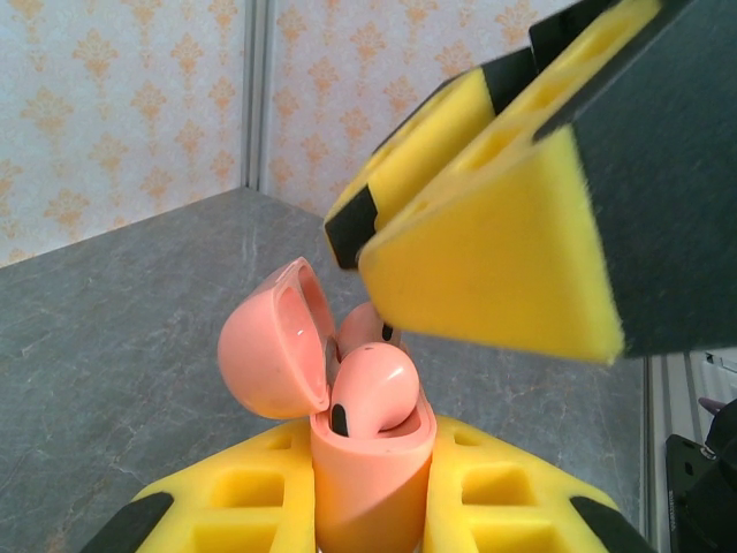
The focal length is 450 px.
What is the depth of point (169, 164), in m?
0.719
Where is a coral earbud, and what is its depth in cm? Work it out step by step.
Pixel: (377, 383)
Edge pixels: (333, 390), (418, 390)
Span in pixels = 418 - 333 = 85 px
True span ≈ 1.4 cm
Depth = focal length * true span / span in pixels = 450 * 1.4 / 85 = 7.4 cm
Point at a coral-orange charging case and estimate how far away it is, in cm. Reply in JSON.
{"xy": [274, 351], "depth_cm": 6.5}
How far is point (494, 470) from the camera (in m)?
0.069
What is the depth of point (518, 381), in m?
0.509
